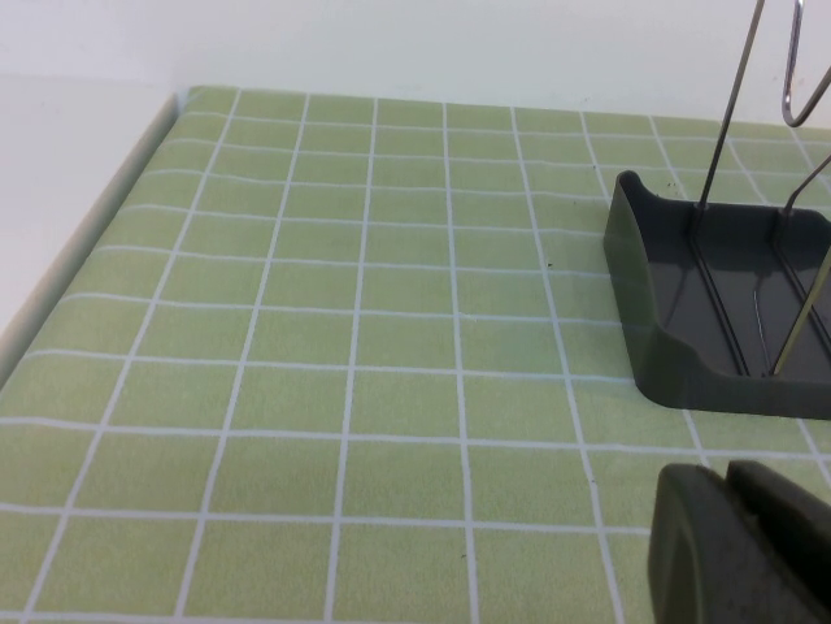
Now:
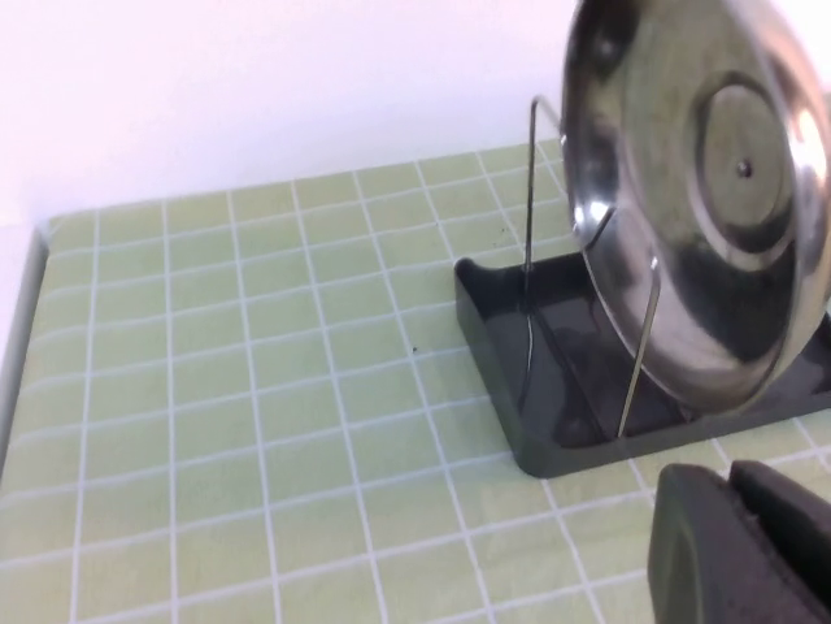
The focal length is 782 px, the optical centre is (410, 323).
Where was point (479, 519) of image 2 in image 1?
[601, 436]
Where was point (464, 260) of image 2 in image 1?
[629, 173]
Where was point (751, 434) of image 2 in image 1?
out of view
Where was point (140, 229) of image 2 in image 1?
[278, 111]
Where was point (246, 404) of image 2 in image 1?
[351, 273]
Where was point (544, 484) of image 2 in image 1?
[688, 420]
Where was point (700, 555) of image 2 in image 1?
on the gripper
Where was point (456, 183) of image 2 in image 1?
[621, 137]
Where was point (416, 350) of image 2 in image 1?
[551, 265]
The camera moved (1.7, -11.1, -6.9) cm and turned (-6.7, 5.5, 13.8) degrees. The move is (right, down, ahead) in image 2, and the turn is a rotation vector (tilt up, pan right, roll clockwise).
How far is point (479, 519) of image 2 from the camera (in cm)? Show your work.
Same point in image 1: (601, 436)
Lens distortion: small
With the camera's turn undone = (601, 436) rotated by (6.7, -5.5, -13.8) degrees = (533, 305)
Parallax in y = 305 - 519 = -214 px
Pixels from centre = 305 - 323 = -18 px
Depth = (focal length × move down - pixels from centre × move ahead) / parallax = (782 × (-11.1) - (-18) × (-6.9)) / (-214) = (-8680.2 - 124.2) / (-214) = -8804.4 / (-214) = 41.1 cm
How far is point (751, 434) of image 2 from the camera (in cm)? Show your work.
Same point in image 1: out of view, so can't triangulate
Depth by eye ≈ 43.9 cm
